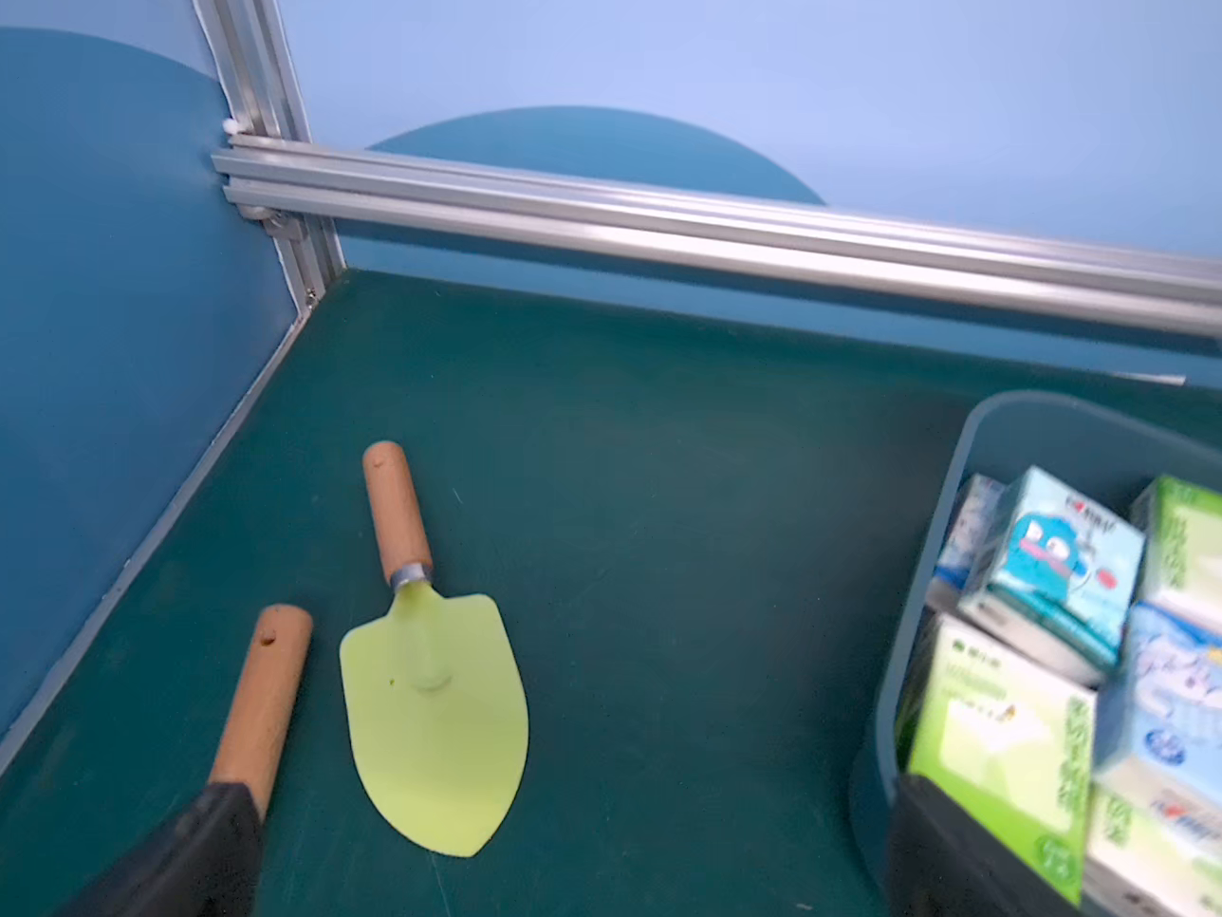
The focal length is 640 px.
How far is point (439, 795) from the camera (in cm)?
24.4
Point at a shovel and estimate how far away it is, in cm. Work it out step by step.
Position in the image: (435, 701)
Edge pixels: (341, 660), (507, 639)
Span in pixels = √((507 − 341)² + (660 − 639)²) = 167 px
Physical span ≈ 7.0 cm
Depth = focal length × physical span / span in pixels = 640 × 7.0 / 167 = 26.8 cm
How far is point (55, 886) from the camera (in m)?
0.227
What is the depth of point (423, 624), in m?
0.279
